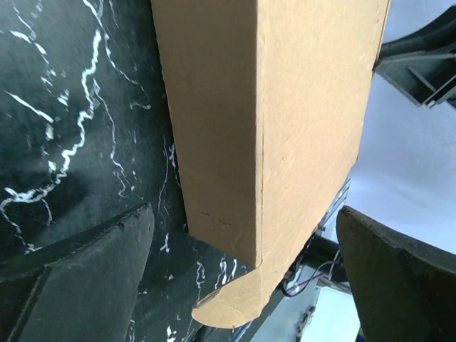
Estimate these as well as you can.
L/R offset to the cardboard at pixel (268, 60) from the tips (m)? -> 0.011 m right.
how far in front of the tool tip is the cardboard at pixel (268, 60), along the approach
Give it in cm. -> 4.5 cm.
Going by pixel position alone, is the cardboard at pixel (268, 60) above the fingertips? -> Yes.
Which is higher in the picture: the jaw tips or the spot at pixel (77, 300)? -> The jaw tips.
